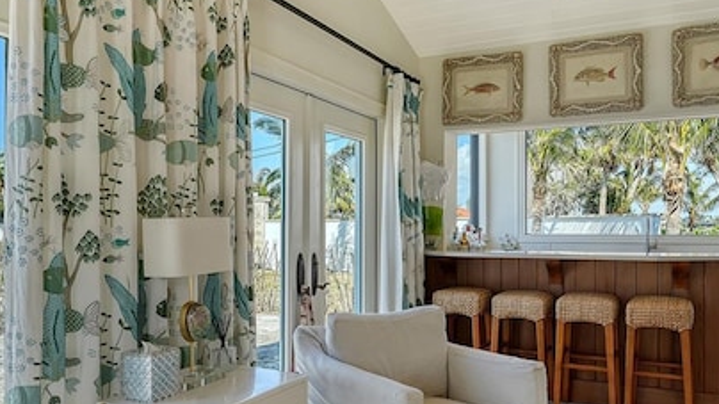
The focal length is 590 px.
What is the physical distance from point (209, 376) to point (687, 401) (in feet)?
9.26

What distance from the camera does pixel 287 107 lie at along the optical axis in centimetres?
319

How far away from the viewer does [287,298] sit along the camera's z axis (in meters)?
3.20

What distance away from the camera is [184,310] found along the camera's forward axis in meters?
1.94

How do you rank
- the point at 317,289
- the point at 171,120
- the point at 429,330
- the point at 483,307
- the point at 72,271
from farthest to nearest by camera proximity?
1. the point at 483,307
2. the point at 317,289
3. the point at 429,330
4. the point at 171,120
5. the point at 72,271

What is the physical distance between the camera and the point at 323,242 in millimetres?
3478

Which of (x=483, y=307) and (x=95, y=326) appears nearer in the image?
(x=95, y=326)

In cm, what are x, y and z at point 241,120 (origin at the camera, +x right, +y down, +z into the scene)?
(-51, -35, 257)

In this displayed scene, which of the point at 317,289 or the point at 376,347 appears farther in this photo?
the point at 317,289

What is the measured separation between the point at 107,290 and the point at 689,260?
132 inches

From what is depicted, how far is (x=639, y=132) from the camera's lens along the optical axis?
235 inches

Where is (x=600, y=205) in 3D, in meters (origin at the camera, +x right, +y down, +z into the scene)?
(2.57, 0.04, 6.17)

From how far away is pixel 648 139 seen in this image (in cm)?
596

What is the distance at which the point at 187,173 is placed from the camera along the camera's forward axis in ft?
7.49

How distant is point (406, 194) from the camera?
164 inches

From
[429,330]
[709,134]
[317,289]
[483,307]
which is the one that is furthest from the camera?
[709,134]

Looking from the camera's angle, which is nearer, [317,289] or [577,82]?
[317,289]

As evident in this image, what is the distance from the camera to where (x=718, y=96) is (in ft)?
12.7

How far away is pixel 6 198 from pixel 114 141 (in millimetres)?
400

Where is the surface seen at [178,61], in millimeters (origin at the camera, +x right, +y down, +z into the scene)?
(-687, -533, 2308)

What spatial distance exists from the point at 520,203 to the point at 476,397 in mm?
4351

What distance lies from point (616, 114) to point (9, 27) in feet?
12.2

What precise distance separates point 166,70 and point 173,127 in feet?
0.72
